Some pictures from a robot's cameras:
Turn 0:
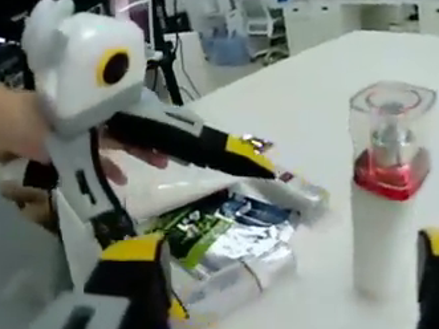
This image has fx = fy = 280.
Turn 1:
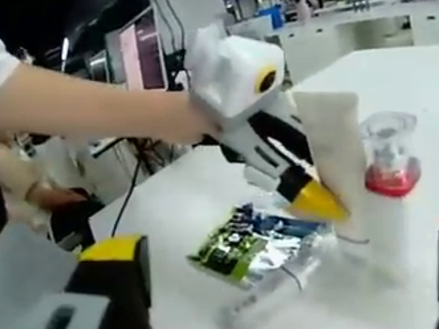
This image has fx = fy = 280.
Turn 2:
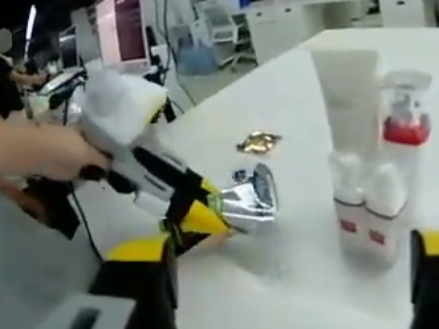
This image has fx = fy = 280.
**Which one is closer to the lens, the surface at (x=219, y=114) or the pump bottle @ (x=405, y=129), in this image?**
the pump bottle @ (x=405, y=129)

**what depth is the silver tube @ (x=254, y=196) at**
29.1 cm

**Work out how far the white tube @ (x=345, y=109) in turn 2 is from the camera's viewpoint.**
21.5 cm

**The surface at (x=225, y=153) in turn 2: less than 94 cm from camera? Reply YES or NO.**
YES

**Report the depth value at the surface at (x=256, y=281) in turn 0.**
21.4 cm

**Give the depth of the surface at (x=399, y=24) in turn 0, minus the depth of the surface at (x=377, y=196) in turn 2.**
302.1 cm

